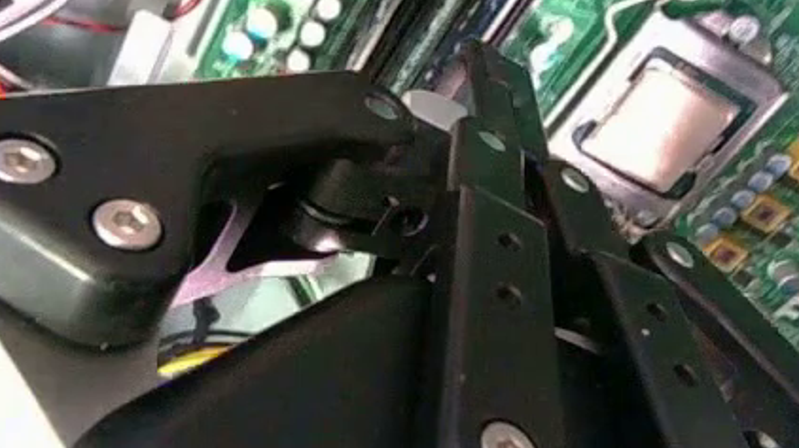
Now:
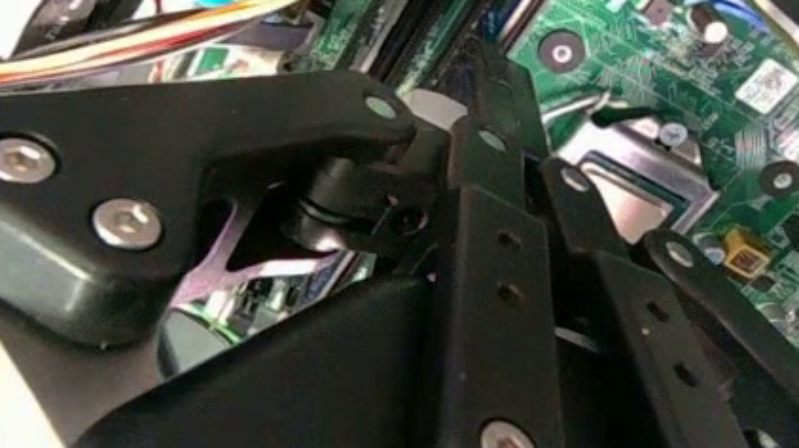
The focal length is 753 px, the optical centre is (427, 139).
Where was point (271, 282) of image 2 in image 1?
hidden
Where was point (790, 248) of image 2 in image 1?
out of view
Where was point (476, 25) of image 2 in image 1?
out of view
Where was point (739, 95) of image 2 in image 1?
out of view
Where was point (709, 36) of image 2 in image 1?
out of view
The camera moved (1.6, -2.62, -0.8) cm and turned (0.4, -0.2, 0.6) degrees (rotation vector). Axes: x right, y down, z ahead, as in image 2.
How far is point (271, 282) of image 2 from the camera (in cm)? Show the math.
Match in image 1: hidden, so can't triangulate
Depth by eye ≈ 22.3 cm
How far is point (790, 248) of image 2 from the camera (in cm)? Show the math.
Match in image 1: out of view, so can't triangulate
Depth by eye ≈ 22.3 cm
